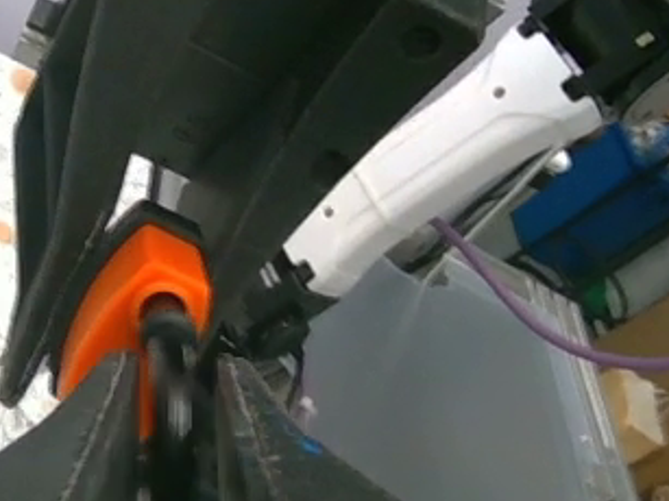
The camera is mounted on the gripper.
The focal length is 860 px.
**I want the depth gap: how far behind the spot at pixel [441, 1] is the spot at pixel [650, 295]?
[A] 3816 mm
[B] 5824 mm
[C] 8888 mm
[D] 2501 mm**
[D]

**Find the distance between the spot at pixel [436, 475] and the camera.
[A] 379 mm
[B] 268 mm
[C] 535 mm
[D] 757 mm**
[D]

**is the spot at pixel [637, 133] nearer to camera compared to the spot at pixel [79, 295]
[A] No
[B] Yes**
[A]

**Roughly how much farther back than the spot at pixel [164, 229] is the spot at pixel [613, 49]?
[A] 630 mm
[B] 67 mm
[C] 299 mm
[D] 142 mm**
[C]

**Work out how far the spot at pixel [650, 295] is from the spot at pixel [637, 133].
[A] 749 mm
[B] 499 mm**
[B]

